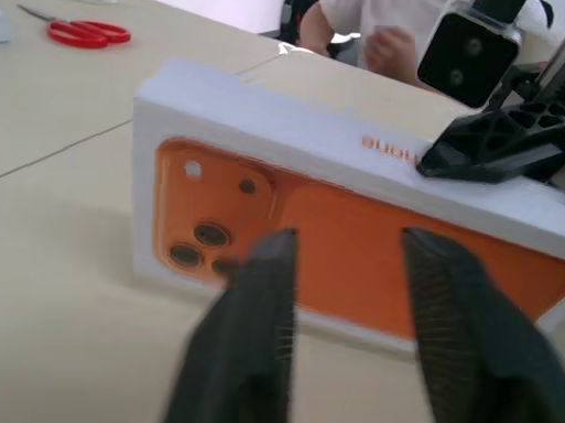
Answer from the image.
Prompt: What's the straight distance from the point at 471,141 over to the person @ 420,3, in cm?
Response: 89.6

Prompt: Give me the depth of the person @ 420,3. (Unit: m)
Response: 0.910

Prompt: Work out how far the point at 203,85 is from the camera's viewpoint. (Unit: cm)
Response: 16.9

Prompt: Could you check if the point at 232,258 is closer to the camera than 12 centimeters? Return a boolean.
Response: False

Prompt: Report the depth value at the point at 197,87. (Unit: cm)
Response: 16.7

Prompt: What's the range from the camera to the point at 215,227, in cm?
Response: 18.4

